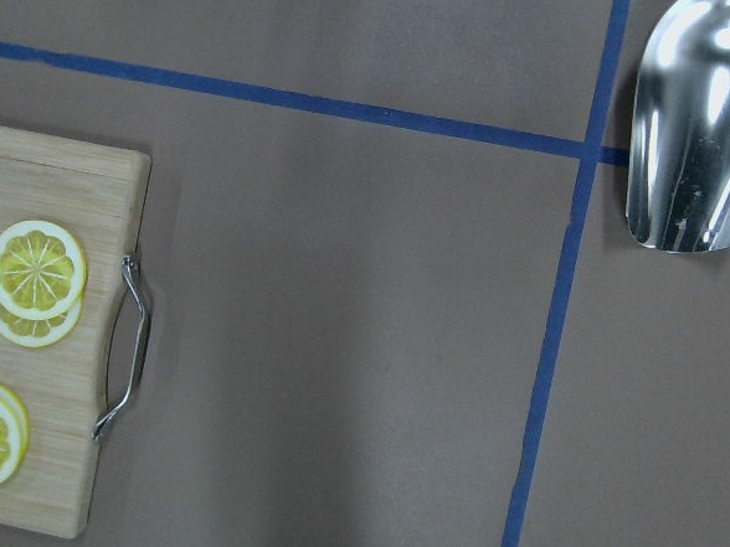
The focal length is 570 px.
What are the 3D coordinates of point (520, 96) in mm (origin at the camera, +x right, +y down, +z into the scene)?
(93, -107, 344)

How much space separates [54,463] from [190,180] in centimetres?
19.2

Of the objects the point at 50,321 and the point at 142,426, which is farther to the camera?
the point at 142,426

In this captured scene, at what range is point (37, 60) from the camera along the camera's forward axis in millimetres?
355

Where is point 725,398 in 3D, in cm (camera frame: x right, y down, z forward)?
(21.5, 7.5, 34.6)

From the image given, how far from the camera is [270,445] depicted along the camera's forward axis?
359mm

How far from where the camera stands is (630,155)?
0.322 m

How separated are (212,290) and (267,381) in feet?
0.216

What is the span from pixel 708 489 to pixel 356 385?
8.64 inches

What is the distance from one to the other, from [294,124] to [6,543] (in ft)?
1.071

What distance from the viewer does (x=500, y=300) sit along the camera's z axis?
1.147 ft

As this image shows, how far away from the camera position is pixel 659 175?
1.056 feet

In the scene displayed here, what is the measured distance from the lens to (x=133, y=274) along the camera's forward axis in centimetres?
34.8

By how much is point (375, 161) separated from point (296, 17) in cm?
10.1

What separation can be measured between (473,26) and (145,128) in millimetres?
210

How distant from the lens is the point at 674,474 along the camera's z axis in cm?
34.9

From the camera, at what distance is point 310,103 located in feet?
1.147

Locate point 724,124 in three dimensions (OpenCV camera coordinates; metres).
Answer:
(0.196, -0.082, 0.315)

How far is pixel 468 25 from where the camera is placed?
0.344 metres
